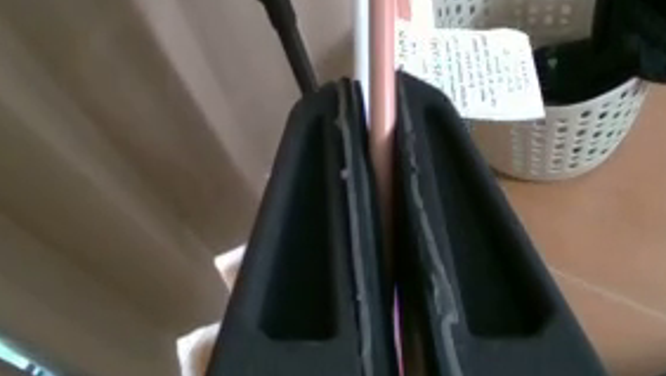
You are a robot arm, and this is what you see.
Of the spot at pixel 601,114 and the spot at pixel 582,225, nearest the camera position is the spot at pixel 601,114.
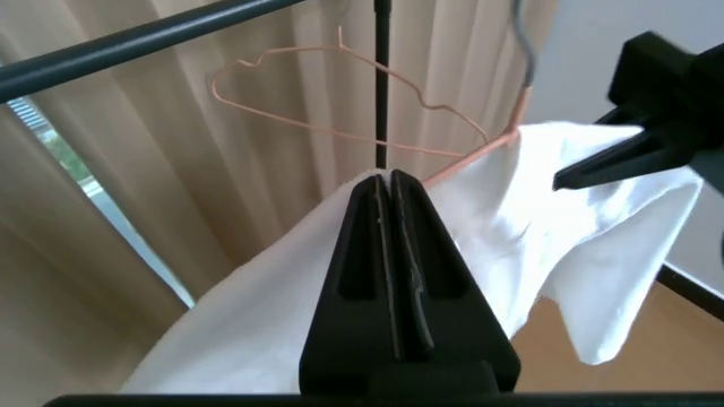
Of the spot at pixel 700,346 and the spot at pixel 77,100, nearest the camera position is the spot at pixel 77,100.
